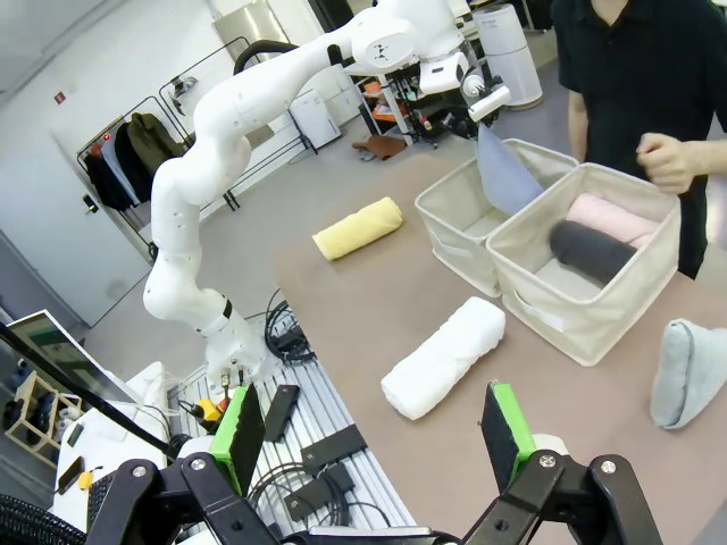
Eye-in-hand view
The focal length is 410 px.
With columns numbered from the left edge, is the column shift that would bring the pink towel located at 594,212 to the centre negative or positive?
negative
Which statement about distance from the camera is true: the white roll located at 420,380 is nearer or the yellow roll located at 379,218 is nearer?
the white roll is nearer
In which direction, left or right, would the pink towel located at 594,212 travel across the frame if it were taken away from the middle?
right
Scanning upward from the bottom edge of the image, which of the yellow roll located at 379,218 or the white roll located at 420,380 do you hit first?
the white roll
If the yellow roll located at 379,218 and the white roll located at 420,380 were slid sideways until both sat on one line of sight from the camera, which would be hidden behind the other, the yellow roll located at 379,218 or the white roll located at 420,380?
the yellow roll
